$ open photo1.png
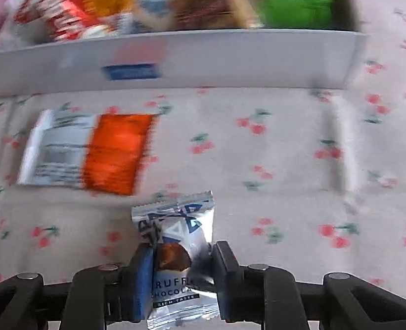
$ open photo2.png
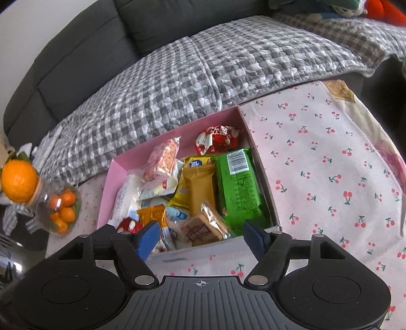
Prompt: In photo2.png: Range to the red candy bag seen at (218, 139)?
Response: Around 27.9 centimeters.

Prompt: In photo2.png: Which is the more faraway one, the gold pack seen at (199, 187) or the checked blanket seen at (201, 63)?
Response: The farther one is the checked blanket.

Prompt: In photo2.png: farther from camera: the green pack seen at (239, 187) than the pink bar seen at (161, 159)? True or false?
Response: False.

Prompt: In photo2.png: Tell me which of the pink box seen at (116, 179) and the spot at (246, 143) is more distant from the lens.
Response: The pink box seen at (116, 179) is further.

